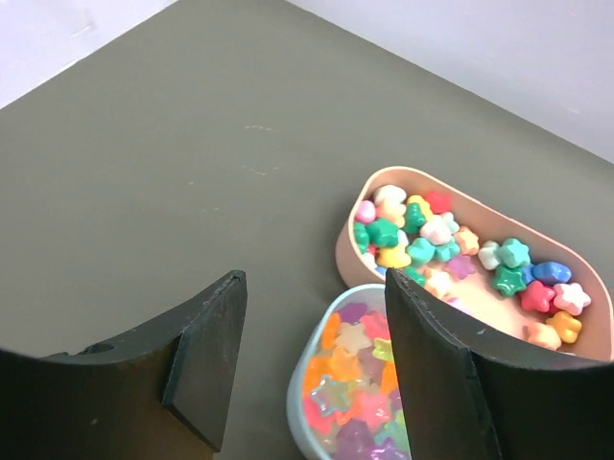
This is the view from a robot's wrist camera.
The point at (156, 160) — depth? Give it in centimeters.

28.2 cm.

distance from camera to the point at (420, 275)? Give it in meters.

0.258 m.

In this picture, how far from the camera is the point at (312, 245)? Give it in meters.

0.274 m.

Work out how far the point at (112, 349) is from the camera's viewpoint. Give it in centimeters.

7.2 cm.

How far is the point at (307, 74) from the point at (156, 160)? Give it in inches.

7.2 in.

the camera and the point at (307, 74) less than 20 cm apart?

No.

